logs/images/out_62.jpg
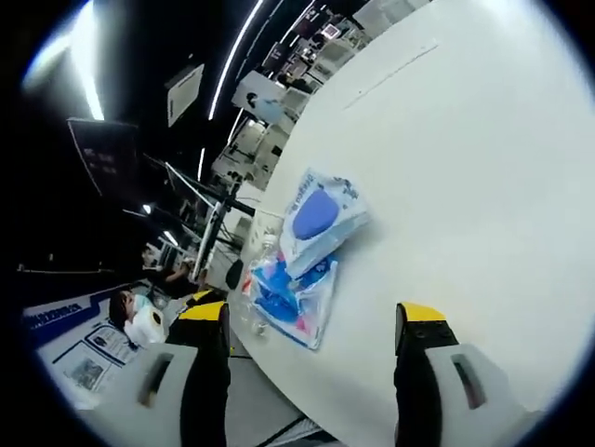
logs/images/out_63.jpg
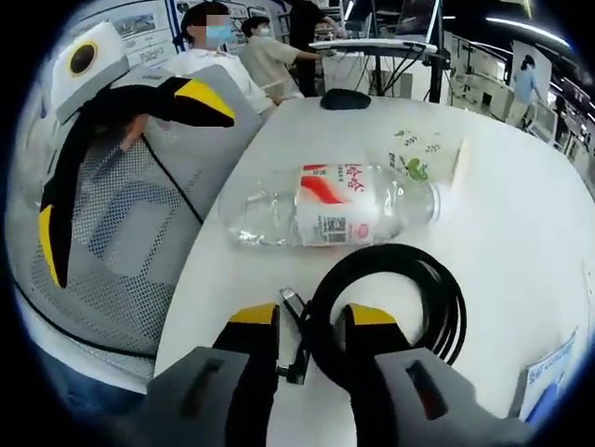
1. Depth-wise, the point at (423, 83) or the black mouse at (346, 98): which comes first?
the black mouse at (346, 98)
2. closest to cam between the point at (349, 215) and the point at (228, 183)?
the point at (349, 215)
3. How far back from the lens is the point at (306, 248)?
approx. 155 millimetres
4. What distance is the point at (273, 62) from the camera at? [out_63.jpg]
approx. 1202 millimetres
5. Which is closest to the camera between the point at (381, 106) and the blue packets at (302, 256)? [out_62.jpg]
the blue packets at (302, 256)
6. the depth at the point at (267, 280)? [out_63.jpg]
approx. 141 millimetres
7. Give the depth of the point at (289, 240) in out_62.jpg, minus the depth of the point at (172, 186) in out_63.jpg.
92 millimetres
